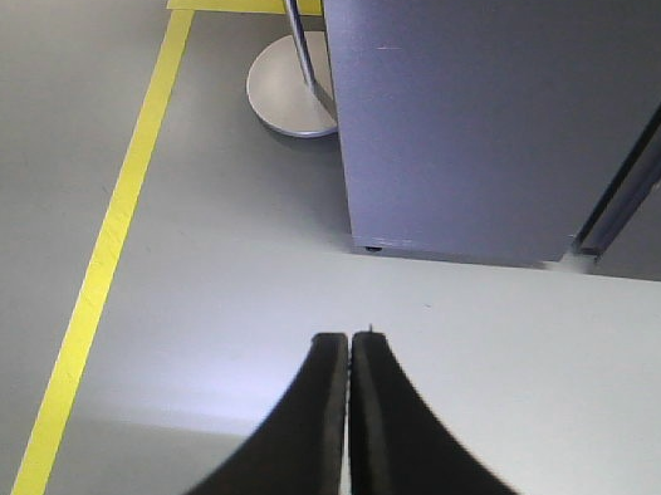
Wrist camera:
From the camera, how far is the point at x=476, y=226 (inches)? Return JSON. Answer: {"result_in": 39.7}
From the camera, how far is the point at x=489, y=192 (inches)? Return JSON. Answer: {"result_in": 35.6}
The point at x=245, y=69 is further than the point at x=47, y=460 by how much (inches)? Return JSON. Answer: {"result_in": 11.8}
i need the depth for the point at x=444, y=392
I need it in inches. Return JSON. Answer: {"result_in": 41.7}
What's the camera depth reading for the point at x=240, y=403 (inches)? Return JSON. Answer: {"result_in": 42.7}
